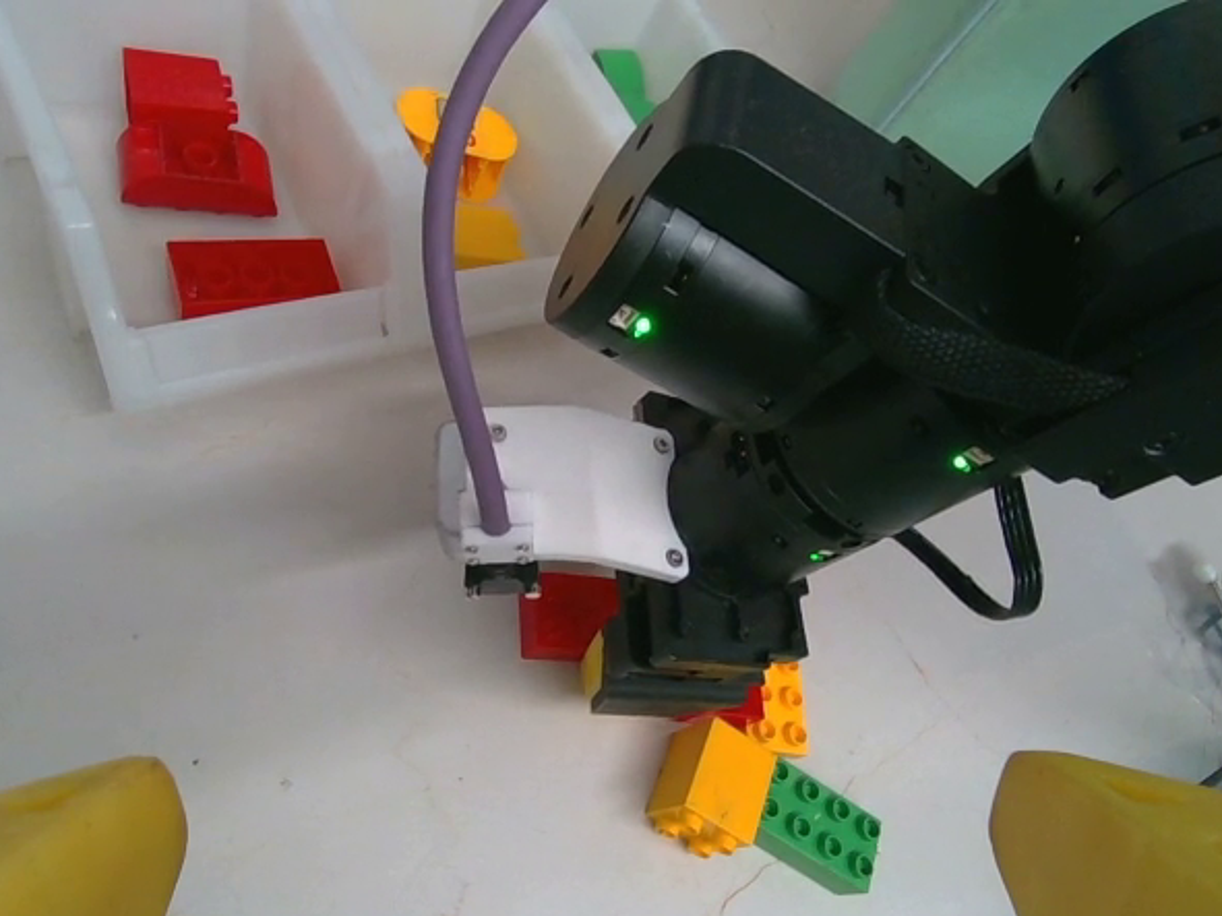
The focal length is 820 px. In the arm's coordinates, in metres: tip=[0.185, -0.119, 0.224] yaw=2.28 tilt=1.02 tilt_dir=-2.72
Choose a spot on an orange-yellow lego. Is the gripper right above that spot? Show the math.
Orange-yellow lego: pixel (720, 782)
Where the gripper would land: (314, 898)
Error right in the picture ≈ 0.139 m
Error up in the picture ≈ 0.041 m
Picture right, in the arm's axes = (cos(yaw), sin(yaw)) = (cos(2.28), sin(2.28)) = (-0.651, 0.759)
Picture up, in the arm's axes = (-sin(yaw), cos(yaw)) = (-0.759, -0.651)
Move = error right * picture right + error up * picture up = 0.139 * (-0.651, 0.759) + 0.041 * (-0.759, -0.651) = (-0.122, 0.079) m
Target = tip + move = (0.185, -0.119) + (-0.122, 0.079) = (0.063, -0.040) m
Length of the move = sqrt((-0.122)^2 + 0.079^2) = 0.145 m
Lined up (within 0.02 m)? 0.145 >= 0.02, so no
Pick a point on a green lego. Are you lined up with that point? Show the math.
Green lego: pixel (815, 823)
Where the gripper would land: (314, 898)
Error right in the picture ≈ 0.191 m
Error up in the picture ≈ 0.030 m
Picture right, in the arm's axes = (cos(yaw), sin(yaw)) = (cos(2.28), sin(2.28)) = (-0.651, 0.759)
Picture up, in the arm's axes = (-sin(yaw), cos(yaw)) = (-0.759, -0.651)
Move = error right * picture right + error up * picture up = 0.191 * (-0.651, 0.759) + 0.030 * (-0.759, -0.651) = (-0.147, 0.125) m
Target = tip + move = (0.185, -0.119) + (-0.147, 0.125) = (0.038, 0.006) m
Length of the move = sqrt((-0.147)^2 + 0.125^2) = 0.193 m
Lined up (within 0.02 m)? 0.193 >= 0.02, so no
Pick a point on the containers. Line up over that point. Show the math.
Containers: pixel (240, 352)
Where the gripper would land: (314, 898)
Error right in the picture ≈ -0.058 m
Error up in the picture ≈ 0.179 m
Picture right, in the arm's axes = (cos(yaw), sin(yaw)) = (cos(2.28), sin(2.28)) = (-0.651, 0.759)
Picture up, in the arm's axes = (-sin(yaw), cos(yaw)) = (-0.759, -0.651)
Move = error right * picture right + error up * picture up = -0.058 * (-0.651, 0.759) + 0.179 * (-0.759, -0.651) = (-0.098, -0.161) m
Target = tip + move = (0.185, -0.119) + (-0.098, -0.161) = (0.087, -0.280) m
Length of the move = sqrt((-0.098)^2 + (-0.161)^2) = 0.188 m
Already lined up (within 0.02 m)? 0.188 >= 0.02, so no
